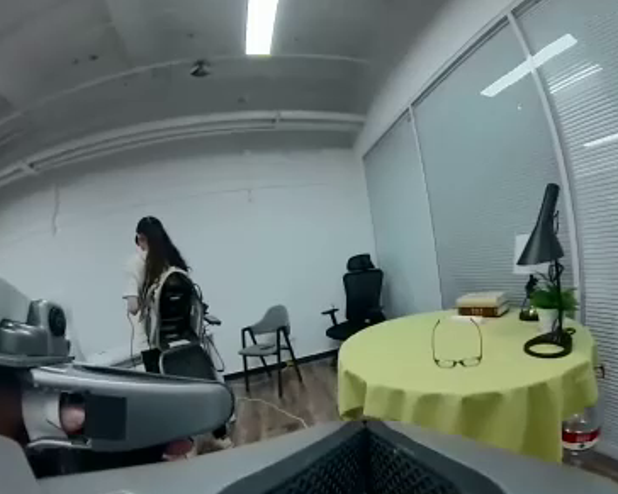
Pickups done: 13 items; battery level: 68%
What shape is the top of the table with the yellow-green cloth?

Round

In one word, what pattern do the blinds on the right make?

Stripes

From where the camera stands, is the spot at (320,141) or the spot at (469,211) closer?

the spot at (469,211)

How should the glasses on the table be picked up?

Grip them gently by the frame and avoid touching the lenses.

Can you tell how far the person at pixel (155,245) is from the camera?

approximately 1.38 metres

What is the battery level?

68%

